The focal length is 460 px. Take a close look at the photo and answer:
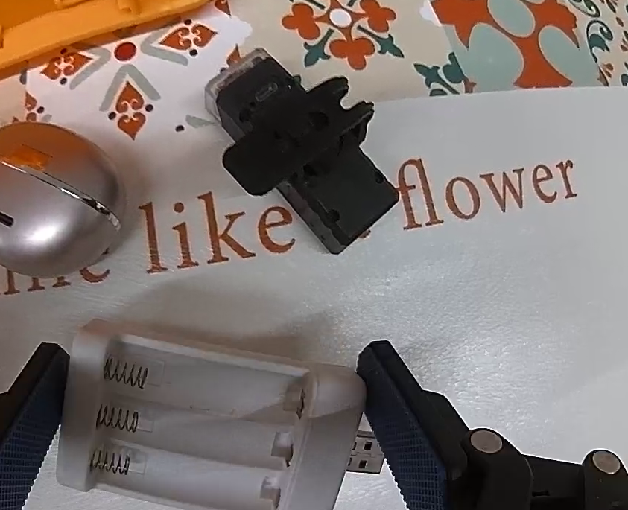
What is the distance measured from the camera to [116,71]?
16.2cm

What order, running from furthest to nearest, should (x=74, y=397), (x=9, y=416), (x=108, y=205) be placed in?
1. (x=108, y=205)
2. (x=74, y=397)
3. (x=9, y=416)

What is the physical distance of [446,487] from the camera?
7.4cm

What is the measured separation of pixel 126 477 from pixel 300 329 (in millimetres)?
75

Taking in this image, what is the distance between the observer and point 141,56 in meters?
0.164

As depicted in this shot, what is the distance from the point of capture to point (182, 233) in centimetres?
15.4

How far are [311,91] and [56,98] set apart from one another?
0.109 meters

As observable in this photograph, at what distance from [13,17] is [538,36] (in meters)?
0.241

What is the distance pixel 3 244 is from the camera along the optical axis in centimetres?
12.1

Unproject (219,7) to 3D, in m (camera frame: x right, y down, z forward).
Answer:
(-0.036, -0.105, 0.172)

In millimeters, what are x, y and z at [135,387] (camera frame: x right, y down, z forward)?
(-44, 34, 106)

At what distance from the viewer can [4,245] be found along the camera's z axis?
4.76 inches

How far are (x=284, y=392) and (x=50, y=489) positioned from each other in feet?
0.333

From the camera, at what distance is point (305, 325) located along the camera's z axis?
0.155 metres

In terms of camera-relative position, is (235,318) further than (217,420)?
Yes

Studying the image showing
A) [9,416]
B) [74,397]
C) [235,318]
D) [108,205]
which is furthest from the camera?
[235,318]

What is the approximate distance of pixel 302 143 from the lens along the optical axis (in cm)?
11.7

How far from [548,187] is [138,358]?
17.0 cm

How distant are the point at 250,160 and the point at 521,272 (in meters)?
0.118

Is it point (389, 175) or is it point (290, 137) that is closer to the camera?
point (290, 137)

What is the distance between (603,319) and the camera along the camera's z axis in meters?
0.172

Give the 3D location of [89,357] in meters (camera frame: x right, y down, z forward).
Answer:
(-0.054, 0.026, 0.101)

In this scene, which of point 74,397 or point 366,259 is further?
point 366,259
